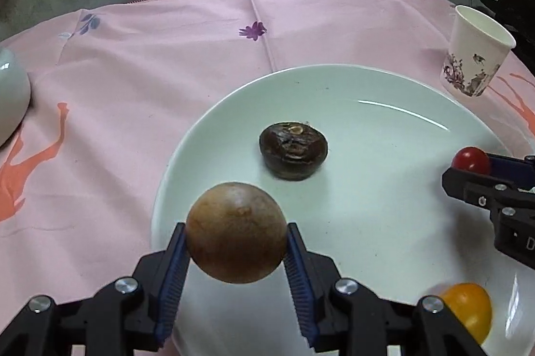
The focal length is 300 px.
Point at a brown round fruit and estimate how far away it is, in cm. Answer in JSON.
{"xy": [236, 226], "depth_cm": 9.6}
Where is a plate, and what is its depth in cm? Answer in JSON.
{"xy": [375, 208], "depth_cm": 16.8}
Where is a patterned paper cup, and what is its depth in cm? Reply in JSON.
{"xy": [472, 36], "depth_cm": 18.7}
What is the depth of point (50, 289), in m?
0.140
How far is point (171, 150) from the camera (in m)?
0.208
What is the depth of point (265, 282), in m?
0.144
